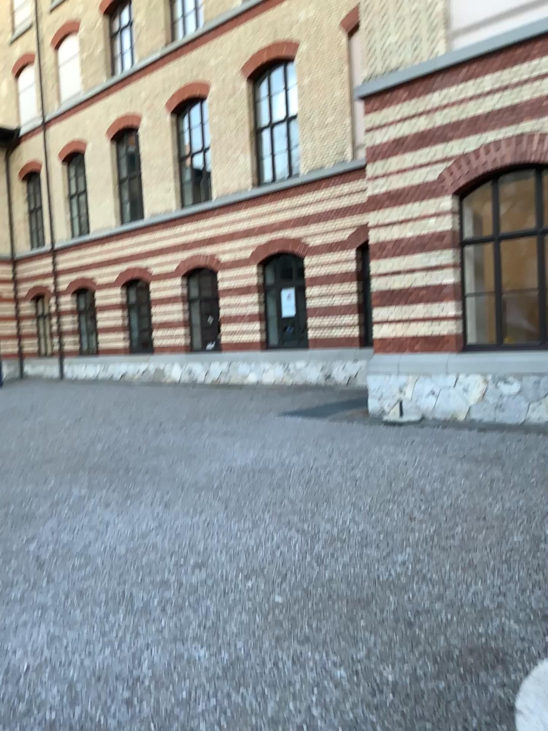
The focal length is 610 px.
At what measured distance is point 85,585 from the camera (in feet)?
12.3

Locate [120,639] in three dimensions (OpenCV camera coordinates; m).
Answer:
(-0.78, 1.44, 3.09)

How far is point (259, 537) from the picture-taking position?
4.44 meters

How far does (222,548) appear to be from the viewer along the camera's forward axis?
4.26m

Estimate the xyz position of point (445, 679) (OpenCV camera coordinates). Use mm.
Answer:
(735, 1373, 2588)

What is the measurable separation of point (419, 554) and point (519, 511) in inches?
41.7

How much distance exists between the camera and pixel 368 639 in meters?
2.95

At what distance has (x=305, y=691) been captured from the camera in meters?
2.58

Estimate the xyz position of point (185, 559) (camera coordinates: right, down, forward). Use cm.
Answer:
(-59, 136, 409)

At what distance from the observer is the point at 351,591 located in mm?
3490

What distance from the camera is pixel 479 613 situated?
10.3ft

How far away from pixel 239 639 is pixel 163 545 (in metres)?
1.48

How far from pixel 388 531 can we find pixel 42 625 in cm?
235

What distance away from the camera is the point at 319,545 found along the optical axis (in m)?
4.22

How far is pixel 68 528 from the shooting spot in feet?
15.8
